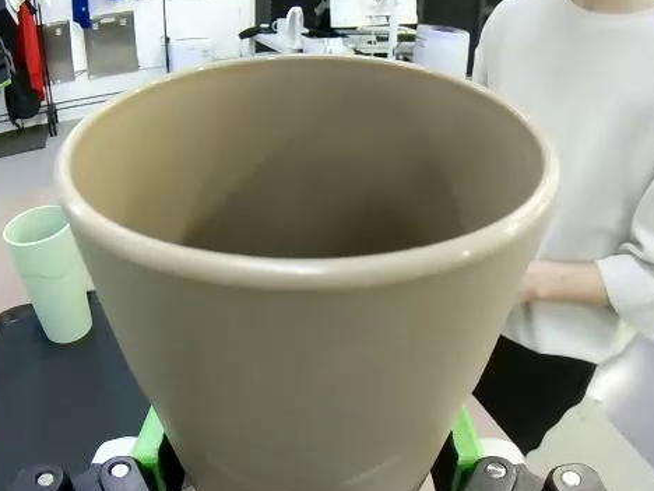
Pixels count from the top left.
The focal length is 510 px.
how far away is pixel (357,439) from the camera in this shot
Reply in plain English.
Answer:
About 7 centimetres from the camera.
What's the length of the vector from pixel (6,146) to pixel (488,476)? Reply in plain English.
Answer:
approx 419 centimetres
What's the camera's distance to pixel (99,6)? Reply in plain English.
Answer:
Depth: 339 centimetres.
Pixel (488,476) and pixel (299,417): which one is nearer to the camera? Reply in plain English.
Answer:
Looks like pixel (299,417).
